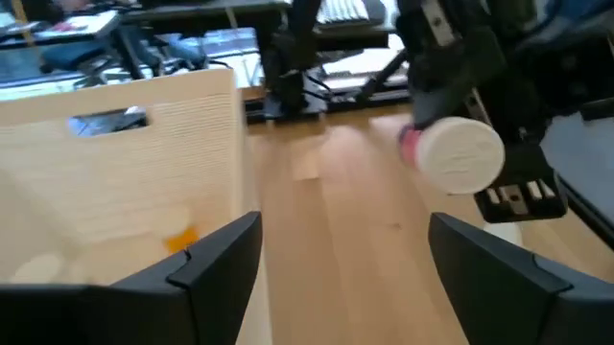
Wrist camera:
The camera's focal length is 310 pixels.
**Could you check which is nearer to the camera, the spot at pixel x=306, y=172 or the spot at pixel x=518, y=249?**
The spot at pixel x=518, y=249.

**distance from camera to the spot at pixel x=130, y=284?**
6.1 centimetres.

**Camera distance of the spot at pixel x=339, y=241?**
41.8 centimetres.

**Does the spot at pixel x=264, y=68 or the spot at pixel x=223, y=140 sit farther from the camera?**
The spot at pixel x=264, y=68.

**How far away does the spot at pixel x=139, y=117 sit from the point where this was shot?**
34.0 centimetres.

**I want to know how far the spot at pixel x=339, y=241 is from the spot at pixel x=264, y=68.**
36.0 centimetres.

